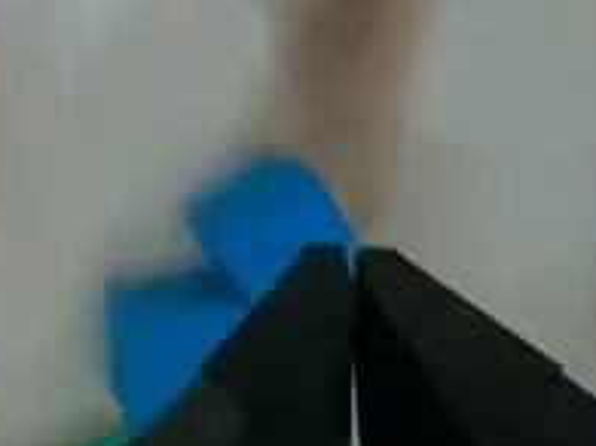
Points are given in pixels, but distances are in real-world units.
Pixel (285,25) and pixel (438,71) are 2 inches apart.
Between pixel (588,316) and pixel (4,258), the distance is 8 inches.
The camera is separated from pixel (505,224) by 12 inches.
Depth-wise, pixel (588,316) exceeds pixel (4,258) by 3 inches.
From the viewpoint of this photo, pixel (594,221) is 13 inches away.
Comparing how far pixel (285,25) and pixel (432,340) are from the camera, the farther is pixel (285,25).
The depth at pixel (438,71) is 11 inches.
